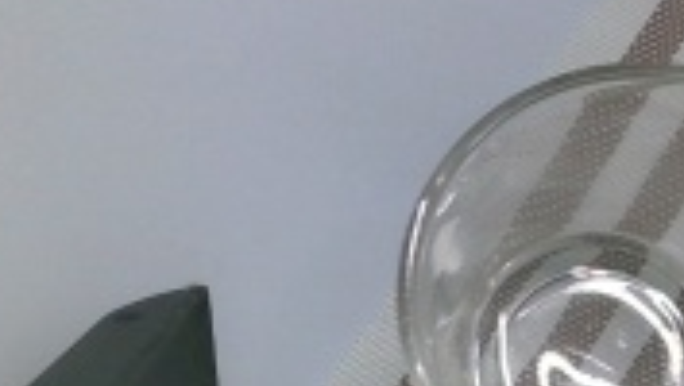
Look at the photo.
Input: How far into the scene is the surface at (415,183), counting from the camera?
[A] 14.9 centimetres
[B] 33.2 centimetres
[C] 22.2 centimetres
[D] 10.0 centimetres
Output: [C] 22.2 centimetres
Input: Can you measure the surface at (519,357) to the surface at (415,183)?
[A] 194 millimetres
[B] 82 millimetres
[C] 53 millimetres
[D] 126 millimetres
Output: [C] 53 millimetres
